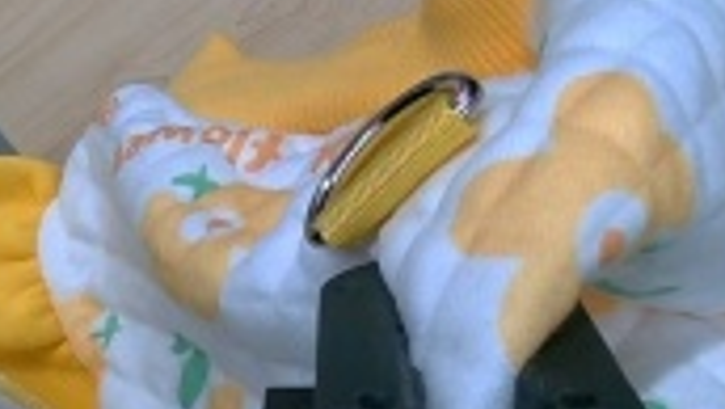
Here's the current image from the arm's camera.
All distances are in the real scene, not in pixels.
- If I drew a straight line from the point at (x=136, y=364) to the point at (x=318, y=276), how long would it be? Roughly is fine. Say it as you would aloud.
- Six centimetres
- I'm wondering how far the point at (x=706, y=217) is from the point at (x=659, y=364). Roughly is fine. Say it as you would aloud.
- Three centimetres
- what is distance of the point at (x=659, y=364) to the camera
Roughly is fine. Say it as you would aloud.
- Twelve centimetres
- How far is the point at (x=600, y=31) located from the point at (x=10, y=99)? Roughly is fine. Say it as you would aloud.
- Thirty-two centimetres
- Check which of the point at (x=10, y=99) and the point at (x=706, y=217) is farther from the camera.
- The point at (x=10, y=99)
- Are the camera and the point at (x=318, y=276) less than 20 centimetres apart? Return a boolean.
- True
